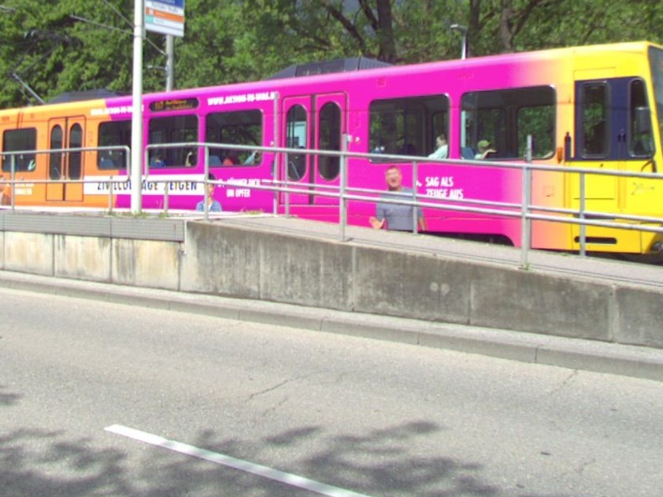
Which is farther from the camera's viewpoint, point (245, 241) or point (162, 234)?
point (162, 234)

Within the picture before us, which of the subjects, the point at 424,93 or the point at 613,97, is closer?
the point at 613,97

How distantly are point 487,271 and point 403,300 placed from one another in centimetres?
88

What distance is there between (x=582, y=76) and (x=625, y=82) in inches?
22.6

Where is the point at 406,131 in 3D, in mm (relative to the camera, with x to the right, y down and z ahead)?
(1464, -2293, 16473)

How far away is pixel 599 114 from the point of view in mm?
12447

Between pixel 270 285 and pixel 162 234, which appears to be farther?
pixel 162 234

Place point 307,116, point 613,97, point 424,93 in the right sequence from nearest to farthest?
point 613,97
point 424,93
point 307,116

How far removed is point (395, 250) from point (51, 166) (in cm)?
1400

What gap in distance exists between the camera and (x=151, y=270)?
386 inches

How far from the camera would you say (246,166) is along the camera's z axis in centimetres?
1591

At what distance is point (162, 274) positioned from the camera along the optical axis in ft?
31.8

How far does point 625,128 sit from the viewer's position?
12.4 meters

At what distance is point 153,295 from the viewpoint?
30.6 ft

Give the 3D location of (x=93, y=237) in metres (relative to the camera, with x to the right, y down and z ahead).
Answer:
(-3.14, -0.13, 10.34)

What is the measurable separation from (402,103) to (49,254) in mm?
8362

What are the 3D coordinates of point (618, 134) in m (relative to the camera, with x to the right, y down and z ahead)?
(4.07, -1.64, 12.42)

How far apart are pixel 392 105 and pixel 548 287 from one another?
9818 mm

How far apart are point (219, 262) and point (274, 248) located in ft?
2.67

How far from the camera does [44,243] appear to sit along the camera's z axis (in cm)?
1088

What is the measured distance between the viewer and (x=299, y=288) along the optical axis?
8614 mm

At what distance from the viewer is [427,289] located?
7.88 metres

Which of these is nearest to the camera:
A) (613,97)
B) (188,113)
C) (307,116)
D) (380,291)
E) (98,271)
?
(380,291)
